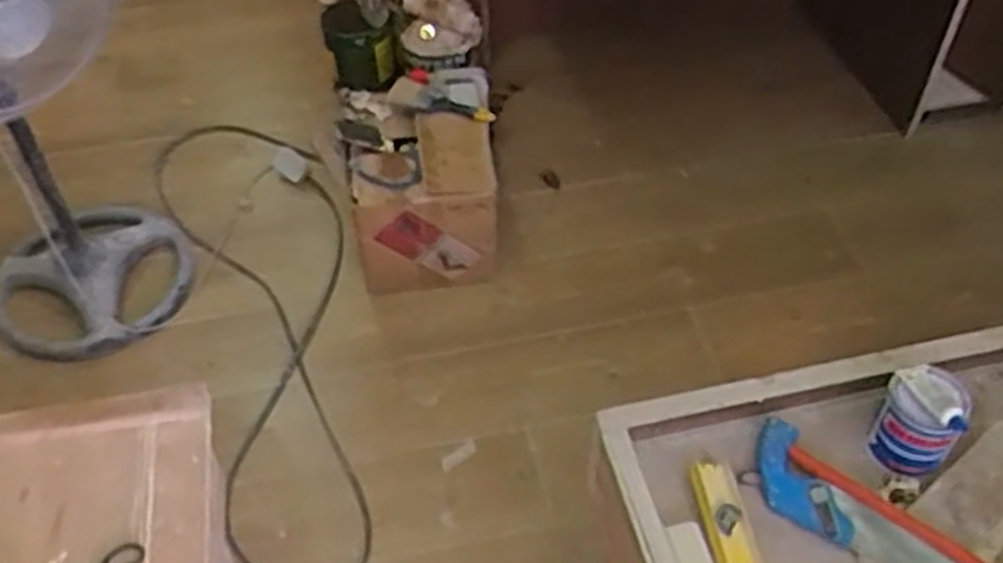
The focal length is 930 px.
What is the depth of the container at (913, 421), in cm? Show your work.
Endpoints: (941, 368), (901, 475)
Actual span ≈ 14.3 cm
Span in pixels = sqrt((941 - 901)^2 + (475 - 368)^2) = 114 px
Depth = focal length * actual span / span in pixels = 930 * 14.3 / 114 = 116.7 cm
